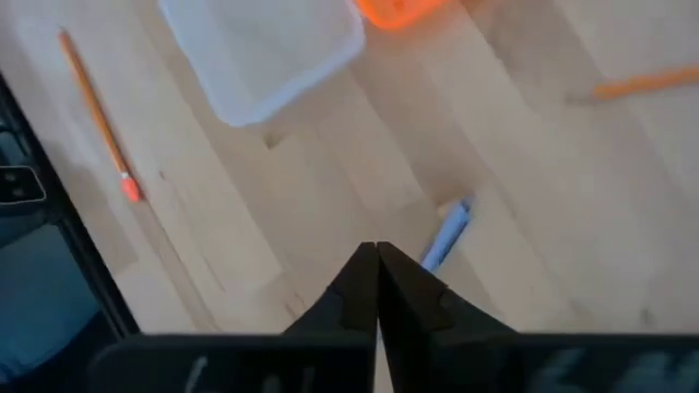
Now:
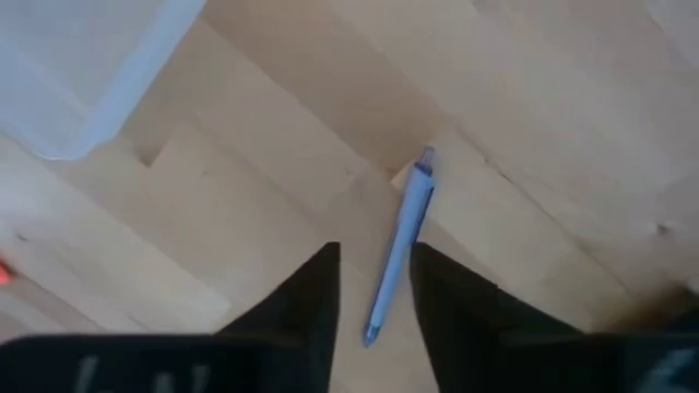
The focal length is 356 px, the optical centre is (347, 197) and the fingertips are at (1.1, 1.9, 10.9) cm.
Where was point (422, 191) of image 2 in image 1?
[458, 222]
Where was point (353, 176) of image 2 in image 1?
[410, 198]
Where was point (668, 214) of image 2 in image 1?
[652, 301]
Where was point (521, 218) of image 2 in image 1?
[530, 268]
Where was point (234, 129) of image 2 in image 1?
[339, 141]
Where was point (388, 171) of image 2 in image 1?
[436, 201]
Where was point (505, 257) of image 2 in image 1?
[511, 297]
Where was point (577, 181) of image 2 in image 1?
[579, 251]
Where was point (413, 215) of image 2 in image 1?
[446, 239]
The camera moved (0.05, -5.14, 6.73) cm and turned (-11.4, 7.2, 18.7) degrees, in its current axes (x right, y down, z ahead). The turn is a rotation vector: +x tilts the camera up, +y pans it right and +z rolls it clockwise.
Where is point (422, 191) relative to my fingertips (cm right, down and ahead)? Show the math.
Match in image 1: (458, 222)
Lens distortion: small
Without the rotation = (458, 222) rotated by (11.4, -7.2, -18.7) degrees = (403, 123)
Parallax in y = 123 - 191 = -68 px
Pixels from centre = 123 - 197 = -74 px
Depth = (focal length * move down - pixels from centre * move ahead) / parallax = (356 * (-5.14) - (-74) * 6.73) / (-68) = (-1829.84 - (-498.02)) / (-68) = -1331.82 / (-68) = 19.6 cm
Right of the camera = (x - centre x) * depth / focal length = (422 - 347) * 19.6 / 356 = 4.1 cm
Down from the camera = (y - centre y) * depth / focal length = (191 - 197) * 19.6 / 356 = -0.3 cm
Offset = (right, down, depth) - fingertips = (4.1, -0.3, 19.6) - (1.1, 1.9, 10.9) = (3.0, -2.2, 8.7) cm
Would the fingertips close on that exact spot? no
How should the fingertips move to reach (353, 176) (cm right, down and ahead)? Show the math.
Match in image 1: (410, 198)
Lens distortion: small
Without the rotation = (410, 198) rotated by (11.4, -7.2, -18.7) degrees = (352, 115)
Parallax in y = 115 - 176 = -61 px
Pixels from centre = 115 - 197 = -82 px
Depth = (focal length * move down - pixels from centre * move ahead) / parallax = (356 * (-5.14) - (-82) * 6.73) / (-61) = (-1829.84 - (-551.86)) / (-61) = -1277.98 / (-61) = 21.0 cm
Right of the camera = (x - centre x) * depth / focal length = (353 - 347) * 21.0 / 356 = 0.4 cm
Down from the camera = (y - centre y) * depth / focal length = (176 - 197) * 21.0 / 356 = -1.2 cm
Offset = (right, down, depth) - fingertips = (0.4, -1.2, 21.0) - (1.1, 1.9, 10.9) = (-0.7, -3.1, 10.1) cm
Would the fingertips close on that exact spot? no
